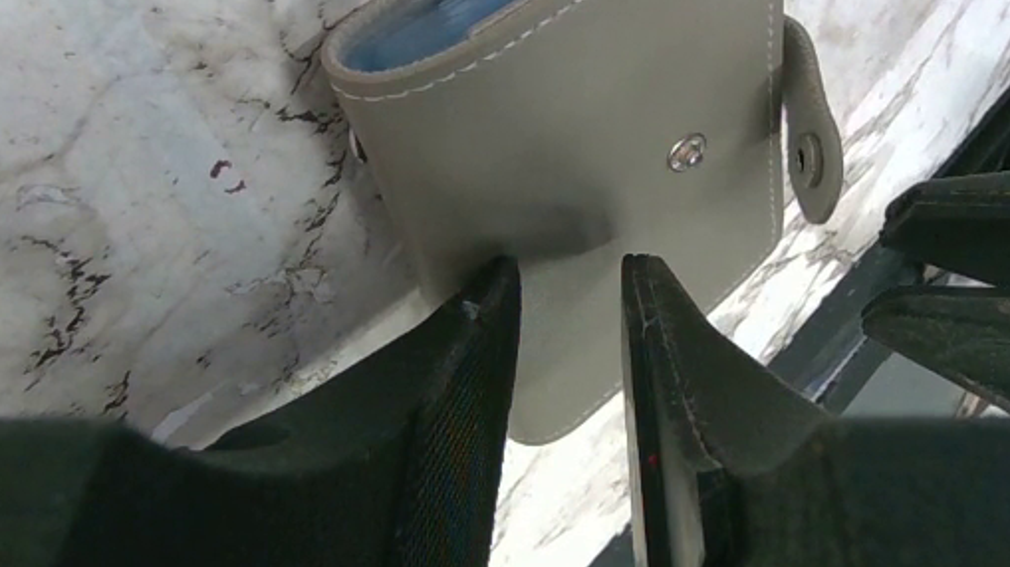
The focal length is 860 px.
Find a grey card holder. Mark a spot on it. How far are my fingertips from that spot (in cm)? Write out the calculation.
Where the fingertips would meet: pixel (567, 273), depth ≈ 14.9 cm
Grey card holder: pixel (568, 74), depth ≈ 12.2 cm
Forward = object depth - fingertip depth = 12.2 - 14.9 = -2.7 cm
Right of the fingertips ≈ 0.1 cm
Down from the fingertips ≈ -3.1 cm
Total distance = √(forward² + right² + down²) = √((-2.7)² + 0.1² + (-3.1)²) = 4.1 cm
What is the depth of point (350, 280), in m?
0.137
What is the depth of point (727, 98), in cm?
15.2
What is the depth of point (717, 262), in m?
0.188
